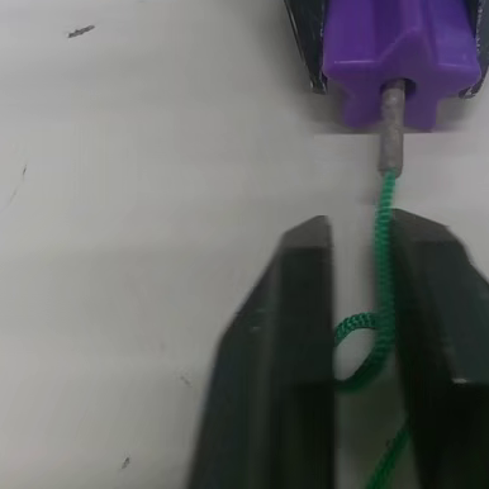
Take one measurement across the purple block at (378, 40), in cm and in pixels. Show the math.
Real size ≈ 3.2 cm
Edges: (323, 55), (467, 18)
Size in pixels = √((467 − 323)² + (55 − 18)²) = 149 px
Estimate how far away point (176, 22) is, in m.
0.134
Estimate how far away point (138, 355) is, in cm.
9.0
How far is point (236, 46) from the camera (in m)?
0.128
